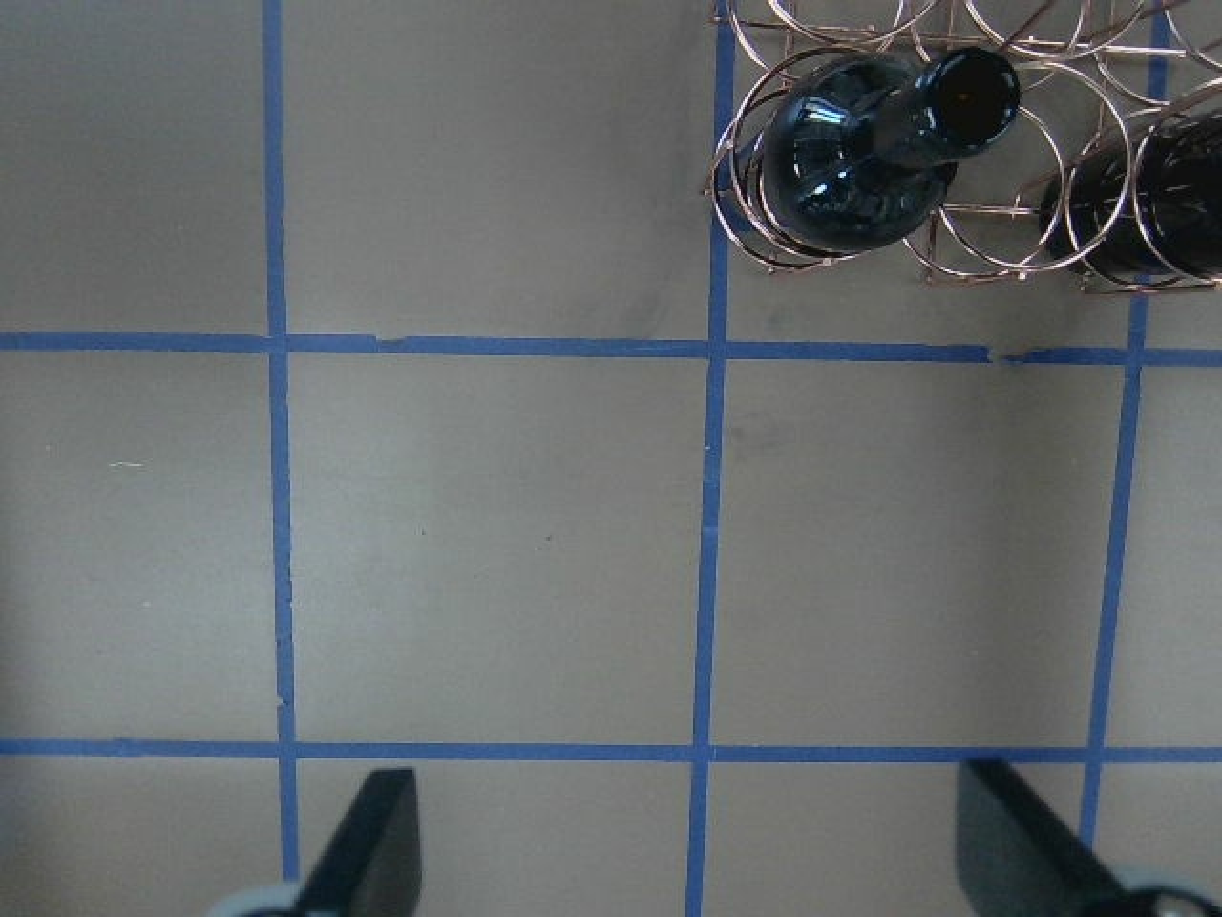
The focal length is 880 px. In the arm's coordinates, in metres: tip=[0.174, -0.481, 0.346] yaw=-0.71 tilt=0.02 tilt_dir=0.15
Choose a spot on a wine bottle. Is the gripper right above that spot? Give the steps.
Wine bottle: at (850, 161)
Going straight down, the gripper lands at: (630, 513)
Offset right in the image ≈ 0.072 m
Offset up in the image ≈ 0.148 m
Image right, in the arm's axes = (cos(yaw), sin(yaw)) = (cos(-0.71), sin(-0.71)) = (0.758, -0.652)
Image up, in the arm's axes = (-sin(yaw), cos(yaw)) = (0.652, 0.758)
Move = offset right × image right + offset up × image up = 0.072 × (0.758, -0.652) + 0.148 × (0.652, 0.758) = (0.151, 0.065) m
Target = tip + move = (0.174, -0.481) + (0.151, 0.065) = (0.325, -0.416) m
Length of the move = √(0.151² + 0.065²) = 0.164 m
Lined up (within 0.02 m)? 0.164 ≥ 0.02, so no
